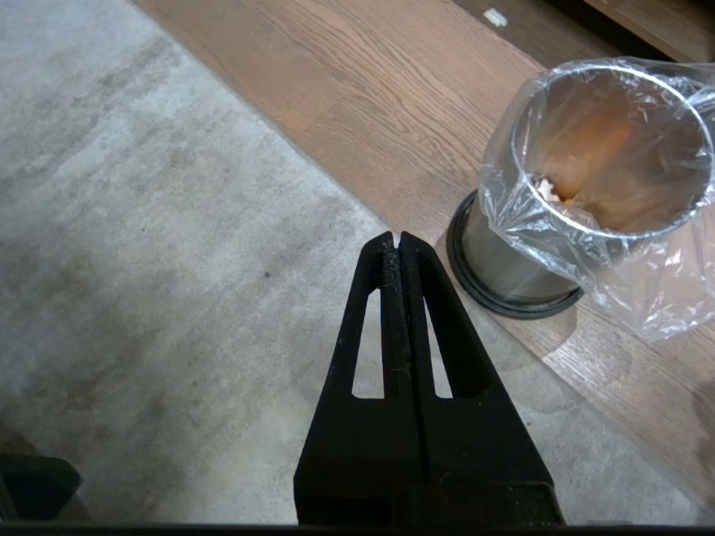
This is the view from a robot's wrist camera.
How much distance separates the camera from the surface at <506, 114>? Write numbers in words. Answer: fifty-one centimetres
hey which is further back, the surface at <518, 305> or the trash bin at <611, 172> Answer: the surface at <518, 305>
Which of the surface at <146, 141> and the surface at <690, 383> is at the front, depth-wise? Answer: the surface at <690, 383>
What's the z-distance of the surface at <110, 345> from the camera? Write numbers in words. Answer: seventy-three centimetres
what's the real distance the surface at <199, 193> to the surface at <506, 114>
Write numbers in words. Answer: fifty-two centimetres
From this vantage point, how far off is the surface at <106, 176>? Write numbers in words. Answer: eighty-three centimetres
